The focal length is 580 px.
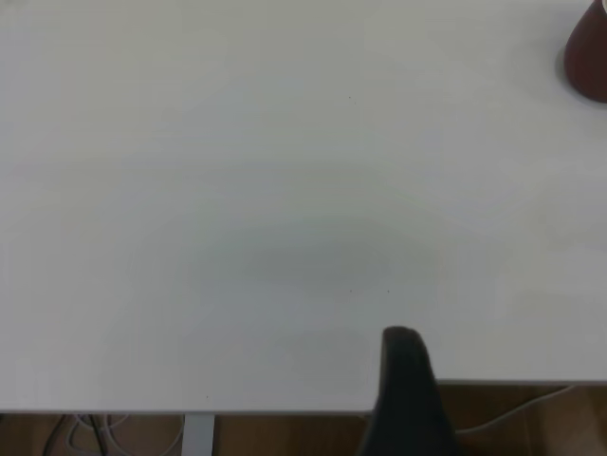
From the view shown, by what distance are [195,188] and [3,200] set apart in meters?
0.169

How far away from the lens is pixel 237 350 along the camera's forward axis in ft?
1.525

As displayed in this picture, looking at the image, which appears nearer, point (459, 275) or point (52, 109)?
point (459, 275)

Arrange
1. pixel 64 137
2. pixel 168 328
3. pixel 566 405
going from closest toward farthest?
1. pixel 168 328
2. pixel 64 137
3. pixel 566 405

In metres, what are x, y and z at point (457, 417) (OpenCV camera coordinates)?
(0.277, 0.343, 1.098)

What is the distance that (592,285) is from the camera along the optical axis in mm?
490

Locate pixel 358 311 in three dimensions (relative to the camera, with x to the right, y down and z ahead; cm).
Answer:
(4.0, 6.3, 47.9)

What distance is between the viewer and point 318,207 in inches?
20.49

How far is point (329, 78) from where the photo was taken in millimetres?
583

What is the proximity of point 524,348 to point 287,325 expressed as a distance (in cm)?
19.0

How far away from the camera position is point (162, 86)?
577mm

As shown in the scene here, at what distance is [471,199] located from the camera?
52.5 centimetres

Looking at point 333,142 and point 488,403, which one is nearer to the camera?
point 333,142

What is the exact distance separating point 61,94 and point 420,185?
14.09 inches

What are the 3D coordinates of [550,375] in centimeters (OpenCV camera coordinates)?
(18.8, 11.0, 45.8)

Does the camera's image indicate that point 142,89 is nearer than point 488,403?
Yes

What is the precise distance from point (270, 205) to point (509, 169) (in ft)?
0.730

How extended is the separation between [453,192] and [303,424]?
2.253 ft

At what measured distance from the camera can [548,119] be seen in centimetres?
56.2

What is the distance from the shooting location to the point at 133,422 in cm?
112.0

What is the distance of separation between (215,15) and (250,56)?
6.7 centimetres

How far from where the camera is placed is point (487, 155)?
545 millimetres

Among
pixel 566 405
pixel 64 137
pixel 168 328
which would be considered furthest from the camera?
pixel 566 405
